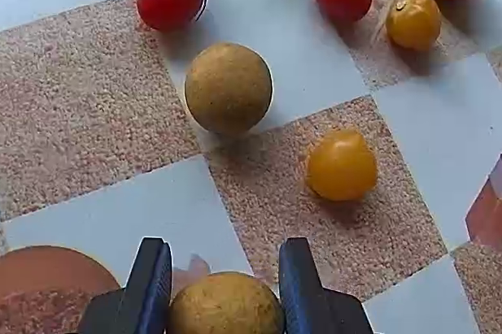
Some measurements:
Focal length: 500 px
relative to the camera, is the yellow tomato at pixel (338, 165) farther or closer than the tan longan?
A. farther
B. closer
A.
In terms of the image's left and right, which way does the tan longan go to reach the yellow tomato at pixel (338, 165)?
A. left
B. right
B.
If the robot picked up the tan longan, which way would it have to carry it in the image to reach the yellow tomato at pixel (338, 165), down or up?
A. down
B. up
B.
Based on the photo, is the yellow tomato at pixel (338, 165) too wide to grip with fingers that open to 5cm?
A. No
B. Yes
A.
